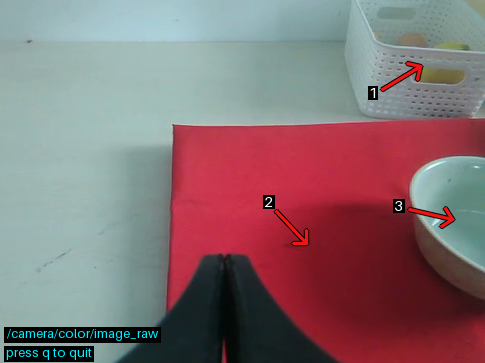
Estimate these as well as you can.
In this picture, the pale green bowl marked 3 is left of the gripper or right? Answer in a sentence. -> In this image, the pale green bowl marked 3 sits on the gripper's right.
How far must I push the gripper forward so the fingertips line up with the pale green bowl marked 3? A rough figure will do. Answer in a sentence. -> Moving straight along its axis, the tool tip reaches the level of the pale green bowl marked 3 after 18cm.
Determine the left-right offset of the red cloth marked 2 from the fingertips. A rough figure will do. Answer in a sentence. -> For the fingers to line up with the red cloth marked 2, the hand should shift 6cm to the right.
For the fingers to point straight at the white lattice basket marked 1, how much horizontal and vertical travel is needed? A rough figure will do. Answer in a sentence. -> Lining the jaws up with the white lattice basket marked 1 requires a translation of 20cm to the right and 3cm up.
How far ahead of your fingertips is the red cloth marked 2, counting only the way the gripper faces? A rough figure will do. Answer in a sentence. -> The along-axis distance from the fingertips to the red cloth marked 2 works out to 17cm.
